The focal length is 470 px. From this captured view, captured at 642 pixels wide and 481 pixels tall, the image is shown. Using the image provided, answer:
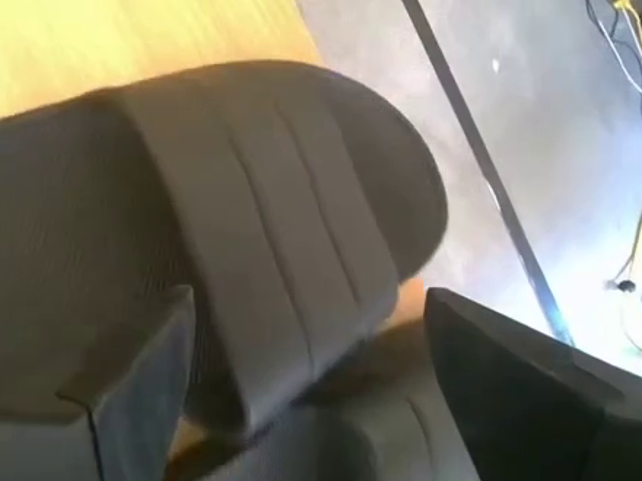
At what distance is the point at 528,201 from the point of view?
4.992ft

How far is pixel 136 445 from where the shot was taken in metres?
0.07

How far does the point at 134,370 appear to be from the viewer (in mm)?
69

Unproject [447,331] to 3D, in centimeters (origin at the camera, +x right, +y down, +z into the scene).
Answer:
(2.5, 1.8, 9.8)

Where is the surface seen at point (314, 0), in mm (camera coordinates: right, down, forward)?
(-18, -612, 1206)

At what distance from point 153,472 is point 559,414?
64mm

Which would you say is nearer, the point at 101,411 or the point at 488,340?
the point at 101,411

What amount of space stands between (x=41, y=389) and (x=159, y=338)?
2.2 cm

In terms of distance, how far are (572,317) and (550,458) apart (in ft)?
5.61

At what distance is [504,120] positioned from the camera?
4.910ft

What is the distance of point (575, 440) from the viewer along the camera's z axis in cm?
6.5

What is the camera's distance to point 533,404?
0.07 meters

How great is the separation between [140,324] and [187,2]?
6.55 inches

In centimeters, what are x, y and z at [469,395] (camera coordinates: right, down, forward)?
(2.7, 2.8, 9.0)

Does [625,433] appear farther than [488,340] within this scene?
No

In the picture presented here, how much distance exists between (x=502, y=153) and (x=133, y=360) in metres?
1.55

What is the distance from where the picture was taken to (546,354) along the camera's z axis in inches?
2.99

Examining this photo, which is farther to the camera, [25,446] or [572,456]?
[572,456]

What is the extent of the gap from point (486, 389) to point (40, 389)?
70 millimetres

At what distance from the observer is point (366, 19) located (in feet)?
4.24

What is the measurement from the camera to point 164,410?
0.271 feet
